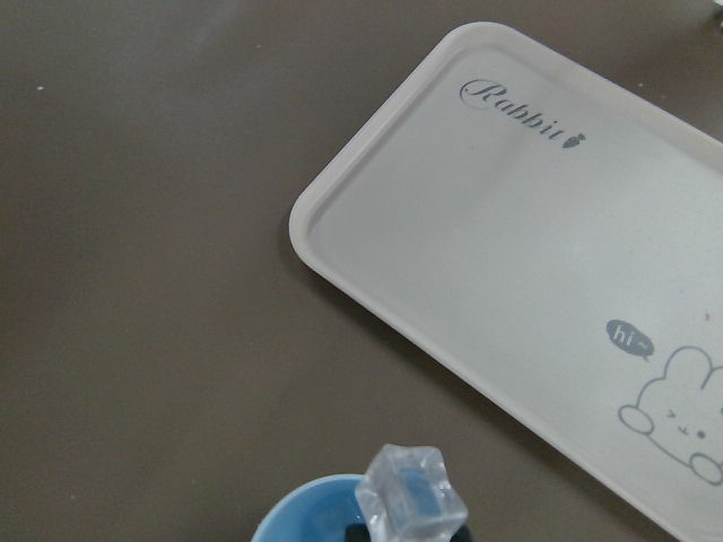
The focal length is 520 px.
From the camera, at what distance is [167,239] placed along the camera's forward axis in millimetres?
325

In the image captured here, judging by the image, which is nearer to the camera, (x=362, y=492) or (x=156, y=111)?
(x=362, y=492)

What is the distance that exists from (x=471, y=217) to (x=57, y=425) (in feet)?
0.878

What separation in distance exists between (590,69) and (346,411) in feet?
0.933

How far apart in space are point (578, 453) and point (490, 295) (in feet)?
0.316

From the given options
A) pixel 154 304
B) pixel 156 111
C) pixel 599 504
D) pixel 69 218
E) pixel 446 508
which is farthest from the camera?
pixel 156 111

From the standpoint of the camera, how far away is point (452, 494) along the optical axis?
0.157m

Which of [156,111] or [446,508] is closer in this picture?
[446,508]

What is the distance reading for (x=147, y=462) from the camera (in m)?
0.281

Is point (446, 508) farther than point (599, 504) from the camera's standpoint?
No

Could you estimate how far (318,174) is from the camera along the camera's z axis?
1.112ft

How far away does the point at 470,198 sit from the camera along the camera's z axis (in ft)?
1.083

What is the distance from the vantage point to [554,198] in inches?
12.94

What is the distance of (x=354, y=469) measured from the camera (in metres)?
0.278

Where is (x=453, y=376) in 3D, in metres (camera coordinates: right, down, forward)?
(0.051, 0.060, 0.294)

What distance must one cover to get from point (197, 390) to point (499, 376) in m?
0.170

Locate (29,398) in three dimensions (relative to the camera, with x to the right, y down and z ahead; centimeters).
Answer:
(-18.8, 7.3, 29.3)

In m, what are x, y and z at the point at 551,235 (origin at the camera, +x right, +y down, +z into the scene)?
(0.116, -0.021, 0.320)

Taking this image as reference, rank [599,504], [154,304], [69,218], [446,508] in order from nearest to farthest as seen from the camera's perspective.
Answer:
[446,508]
[599,504]
[154,304]
[69,218]

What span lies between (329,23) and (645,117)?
0.229 meters

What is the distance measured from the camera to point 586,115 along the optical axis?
34.9 centimetres

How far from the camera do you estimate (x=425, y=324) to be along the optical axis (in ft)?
0.994

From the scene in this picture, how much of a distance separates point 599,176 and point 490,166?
2.70 inches
